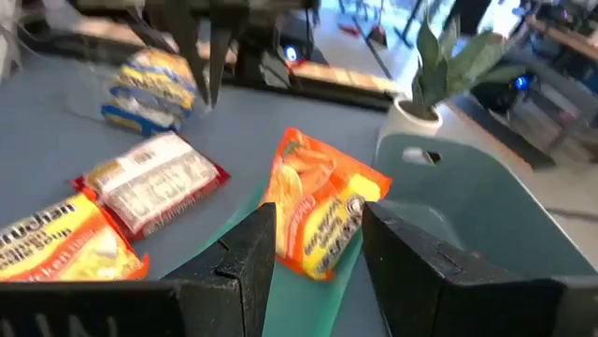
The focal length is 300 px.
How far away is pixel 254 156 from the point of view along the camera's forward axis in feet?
1.52

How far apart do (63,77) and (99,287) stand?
0.60 m

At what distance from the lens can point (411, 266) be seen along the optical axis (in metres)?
0.07

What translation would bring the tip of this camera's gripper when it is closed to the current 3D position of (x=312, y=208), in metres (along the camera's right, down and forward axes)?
(0.006, 0.024, 0.204)

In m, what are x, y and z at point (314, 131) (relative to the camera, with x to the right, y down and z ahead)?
(0.033, -0.063, 0.555)

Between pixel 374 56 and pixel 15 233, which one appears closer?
pixel 15 233

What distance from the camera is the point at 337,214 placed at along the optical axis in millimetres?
307

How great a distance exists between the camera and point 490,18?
4.07 m

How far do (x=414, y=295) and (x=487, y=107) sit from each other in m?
3.87

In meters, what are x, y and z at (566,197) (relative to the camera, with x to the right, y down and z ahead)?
(2.146, 0.245, 2.389)

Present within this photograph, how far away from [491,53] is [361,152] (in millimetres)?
251

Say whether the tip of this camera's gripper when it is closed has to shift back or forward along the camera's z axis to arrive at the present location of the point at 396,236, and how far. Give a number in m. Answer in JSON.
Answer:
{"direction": "back", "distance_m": 0.031}

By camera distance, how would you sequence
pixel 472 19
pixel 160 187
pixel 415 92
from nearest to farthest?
pixel 160 187, pixel 415 92, pixel 472 19

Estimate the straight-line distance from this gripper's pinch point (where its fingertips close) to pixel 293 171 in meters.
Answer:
0.21

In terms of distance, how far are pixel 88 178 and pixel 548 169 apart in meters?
3.38

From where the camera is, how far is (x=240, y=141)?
1.584 feet

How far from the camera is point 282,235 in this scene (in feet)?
1.06

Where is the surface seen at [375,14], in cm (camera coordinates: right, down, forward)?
(101.9, -196.1, 391.9)

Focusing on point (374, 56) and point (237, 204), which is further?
point (374, 56)

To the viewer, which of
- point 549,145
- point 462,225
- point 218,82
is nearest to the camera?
point 218,82

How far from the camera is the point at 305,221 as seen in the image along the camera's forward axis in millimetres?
316

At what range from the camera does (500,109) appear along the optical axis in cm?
316.9

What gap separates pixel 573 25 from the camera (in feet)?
9.91

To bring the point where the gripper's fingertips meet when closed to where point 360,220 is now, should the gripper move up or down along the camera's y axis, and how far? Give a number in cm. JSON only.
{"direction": "down", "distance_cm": 3.6}

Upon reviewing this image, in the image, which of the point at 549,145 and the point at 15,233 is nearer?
the point at 15,233

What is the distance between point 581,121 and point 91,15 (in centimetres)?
369.8

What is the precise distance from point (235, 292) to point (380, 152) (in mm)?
346
